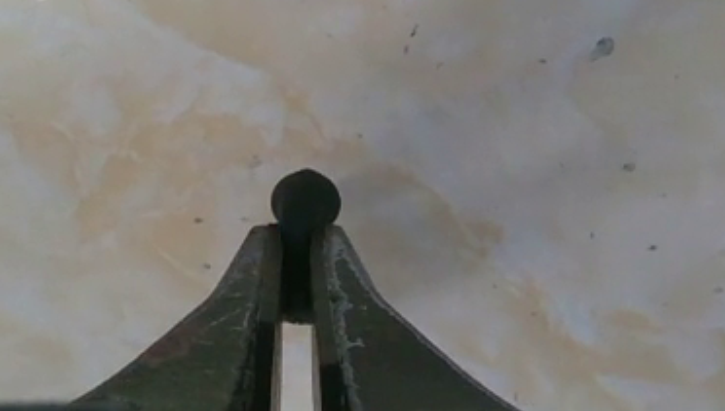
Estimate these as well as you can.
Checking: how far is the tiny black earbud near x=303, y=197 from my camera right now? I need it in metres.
0.154 m

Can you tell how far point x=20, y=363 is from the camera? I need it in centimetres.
18.9 cm

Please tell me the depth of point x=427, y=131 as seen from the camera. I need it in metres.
0.170 m

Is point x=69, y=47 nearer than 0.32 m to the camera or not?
yes

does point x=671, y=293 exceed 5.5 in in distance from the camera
yes

